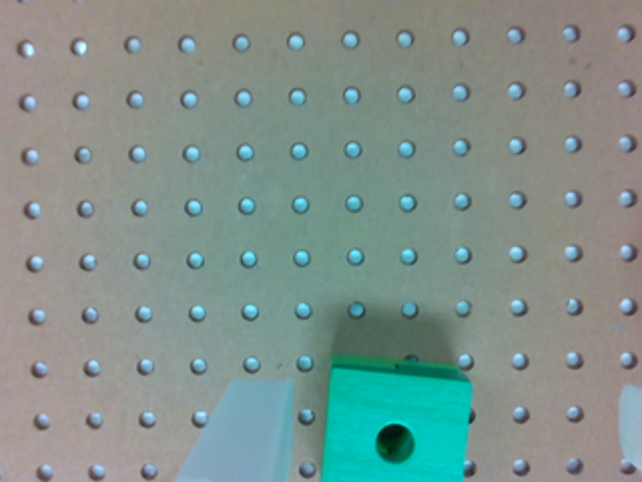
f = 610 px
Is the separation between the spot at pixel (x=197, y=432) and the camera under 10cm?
no
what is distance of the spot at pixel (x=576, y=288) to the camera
28.2cm
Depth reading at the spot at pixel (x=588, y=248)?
28.1cm
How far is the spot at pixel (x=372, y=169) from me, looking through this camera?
28.1cm
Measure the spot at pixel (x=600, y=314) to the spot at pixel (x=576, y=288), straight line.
1.6cm
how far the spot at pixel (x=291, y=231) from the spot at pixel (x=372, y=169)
4.7cm
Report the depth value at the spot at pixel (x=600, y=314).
28.2cm
